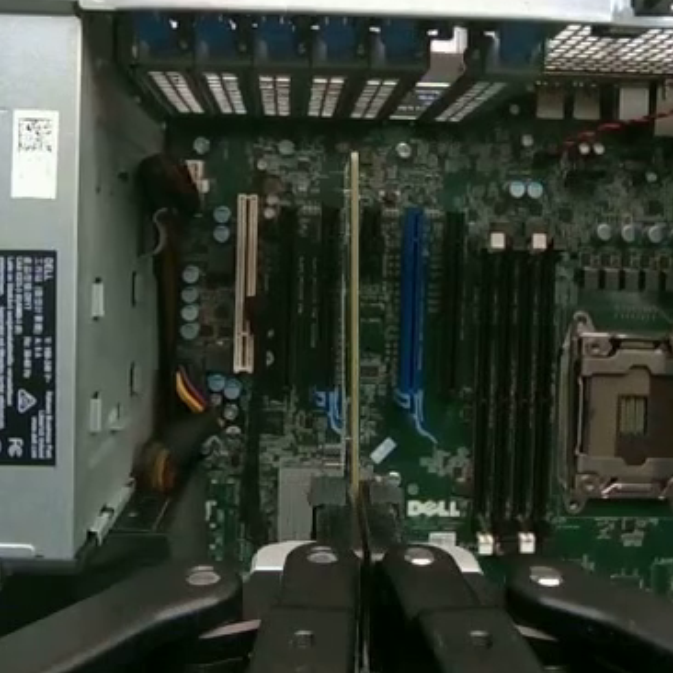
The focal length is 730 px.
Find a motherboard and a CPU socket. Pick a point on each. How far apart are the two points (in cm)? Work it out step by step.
Motherboard: pixel (580, 296), depth ≈ 36.5 cm
CPU socket: pixel (633, 403), depth ≈ 36.5 cm
Gap in the image plane ≈ 6.0 cm
Depth gap = 36.5 - 36.5 = 0.0 cm
Total distance = √(gap in the image plane² + depth gap²) = √(6.0² + 0.0²) = 6.0 cm
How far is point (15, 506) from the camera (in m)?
0.214
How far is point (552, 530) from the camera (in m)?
0.366
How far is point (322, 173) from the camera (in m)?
0.361
